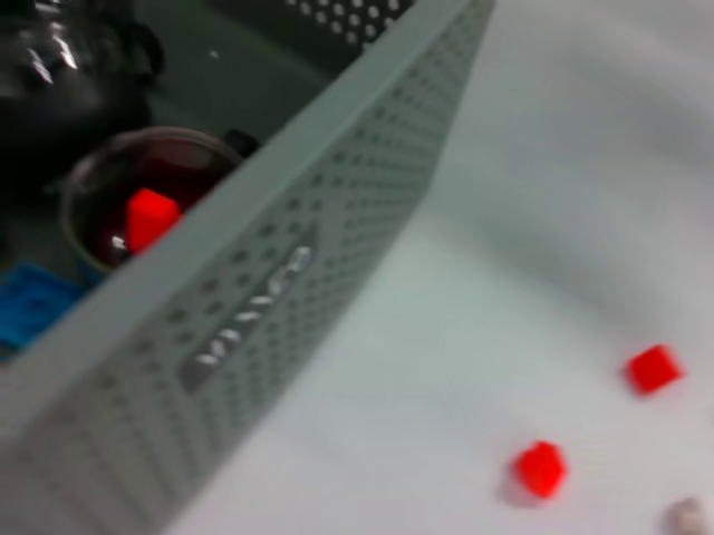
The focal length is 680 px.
[request] What length does the bright red block at x=655, y=368 have, in mm?
[reply] 21 millimetres
